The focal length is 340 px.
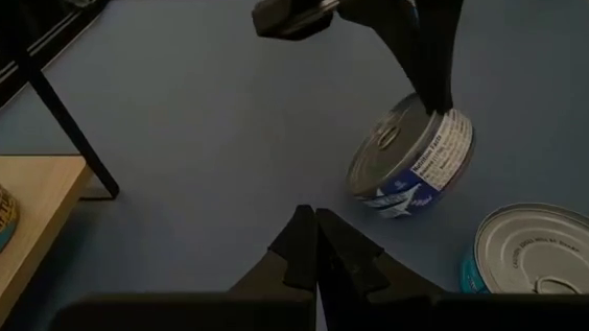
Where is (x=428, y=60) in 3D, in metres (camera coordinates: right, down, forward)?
(0.073, -0.057, 0.184)

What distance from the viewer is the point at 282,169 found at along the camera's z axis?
287mm

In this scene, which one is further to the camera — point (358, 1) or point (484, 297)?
point (358, 1)

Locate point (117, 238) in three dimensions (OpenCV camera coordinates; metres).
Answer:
(-0.133, 0.055, 0.249)

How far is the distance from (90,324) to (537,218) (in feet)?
0.794

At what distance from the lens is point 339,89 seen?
360 millimetres

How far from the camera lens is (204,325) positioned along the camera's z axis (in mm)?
36

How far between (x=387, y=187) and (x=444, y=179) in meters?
0.031

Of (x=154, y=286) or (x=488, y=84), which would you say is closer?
(x=154, y=286)

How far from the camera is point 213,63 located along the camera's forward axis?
1.358 ft

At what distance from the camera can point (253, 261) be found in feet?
0.757

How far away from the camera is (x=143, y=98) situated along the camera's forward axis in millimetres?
373

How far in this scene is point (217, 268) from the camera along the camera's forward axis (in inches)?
8.99

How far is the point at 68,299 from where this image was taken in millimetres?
219

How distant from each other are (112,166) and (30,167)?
66 millimetres

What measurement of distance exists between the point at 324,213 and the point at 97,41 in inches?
20.29

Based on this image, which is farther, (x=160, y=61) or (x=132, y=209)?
(x=160, y=61)
